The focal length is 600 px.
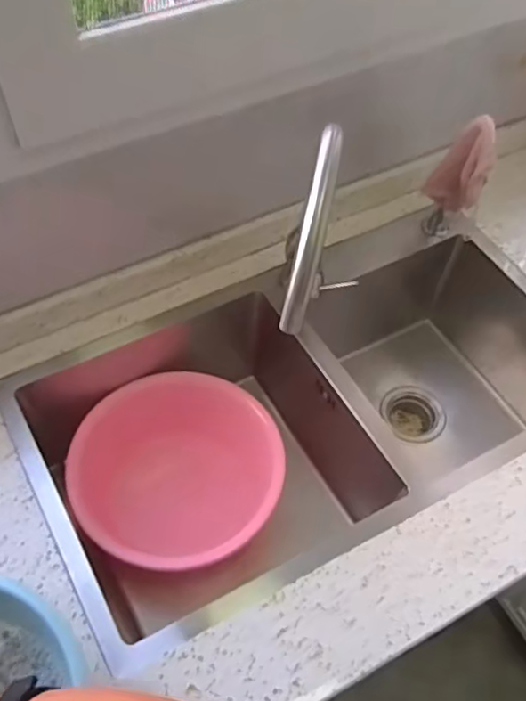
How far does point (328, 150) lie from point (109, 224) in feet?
1.364

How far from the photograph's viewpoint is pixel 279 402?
1.025 meters

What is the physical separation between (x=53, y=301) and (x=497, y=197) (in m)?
0.730

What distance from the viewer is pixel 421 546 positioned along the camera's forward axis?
688mm

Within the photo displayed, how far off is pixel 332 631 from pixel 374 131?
69.0cm

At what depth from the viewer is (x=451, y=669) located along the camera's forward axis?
4.126 ft

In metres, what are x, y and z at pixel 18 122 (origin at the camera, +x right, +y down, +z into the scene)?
(-0.252, -0.227, 0.650)

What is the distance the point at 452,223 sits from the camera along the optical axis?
3.271ft

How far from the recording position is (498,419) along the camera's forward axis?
107.0 centimetres

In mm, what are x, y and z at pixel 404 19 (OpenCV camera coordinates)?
(173, -398, 815)

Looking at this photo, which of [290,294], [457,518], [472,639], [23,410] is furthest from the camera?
[472,639]

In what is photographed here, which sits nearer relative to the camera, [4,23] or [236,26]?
[4,23]

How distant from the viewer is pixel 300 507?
92.4 cm

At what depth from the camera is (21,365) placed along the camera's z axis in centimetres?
81.9

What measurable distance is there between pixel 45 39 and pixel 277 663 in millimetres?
666

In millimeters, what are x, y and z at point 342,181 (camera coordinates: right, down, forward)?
(118, -247, 963)

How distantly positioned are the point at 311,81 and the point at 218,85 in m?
0.127

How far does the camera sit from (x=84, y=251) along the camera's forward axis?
87.0 centimetres

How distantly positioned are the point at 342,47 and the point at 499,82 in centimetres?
25.5

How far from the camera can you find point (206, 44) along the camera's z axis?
29.38 inches

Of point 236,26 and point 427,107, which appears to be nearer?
point 236,26

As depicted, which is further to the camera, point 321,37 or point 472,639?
point 472,639

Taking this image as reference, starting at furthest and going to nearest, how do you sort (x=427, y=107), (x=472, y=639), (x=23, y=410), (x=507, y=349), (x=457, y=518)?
(x=472, y=639) → (x=507, y=349) → (x=427, y=107) → (x=23, y=410) → (x=457, y=518)
